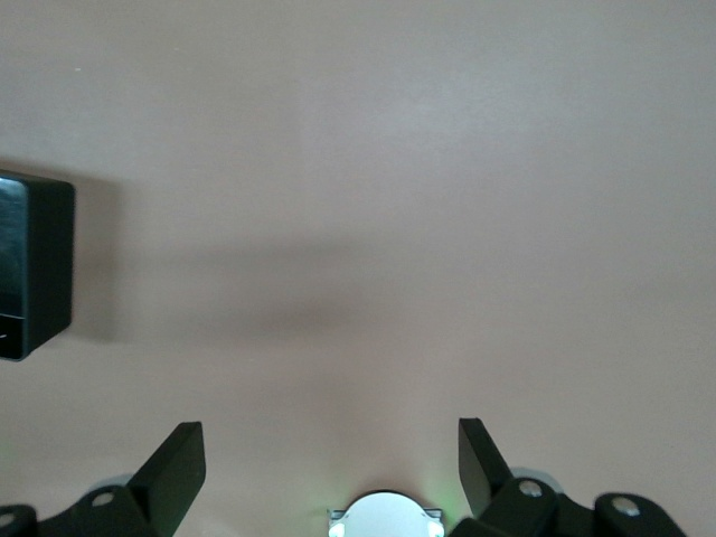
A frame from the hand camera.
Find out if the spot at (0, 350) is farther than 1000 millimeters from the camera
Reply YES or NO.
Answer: NO
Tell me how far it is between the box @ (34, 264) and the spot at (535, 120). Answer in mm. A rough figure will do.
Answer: 675 millimeters
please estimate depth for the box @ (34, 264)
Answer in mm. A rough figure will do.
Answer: 541 millimeters
